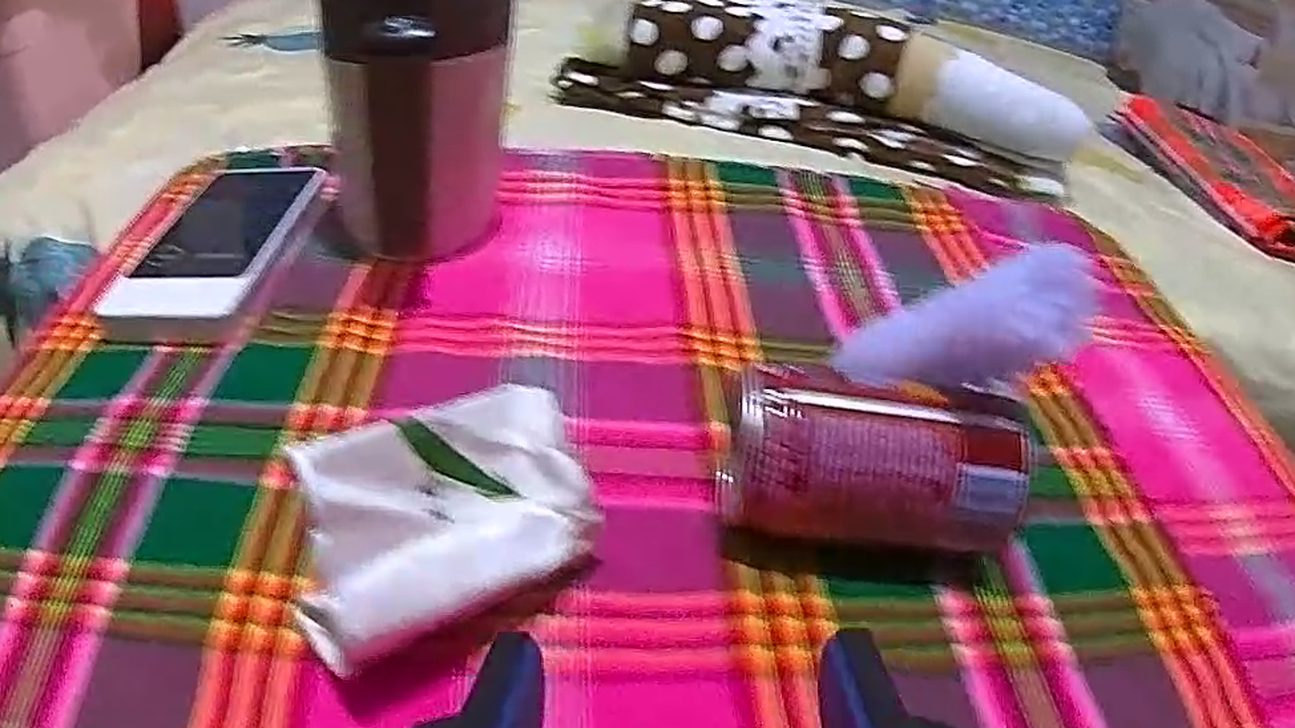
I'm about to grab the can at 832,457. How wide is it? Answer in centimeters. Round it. 4
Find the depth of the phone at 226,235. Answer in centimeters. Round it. 32
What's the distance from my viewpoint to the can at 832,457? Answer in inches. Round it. 8
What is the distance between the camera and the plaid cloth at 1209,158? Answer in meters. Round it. 0.83
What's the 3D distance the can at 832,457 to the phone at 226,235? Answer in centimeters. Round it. 28
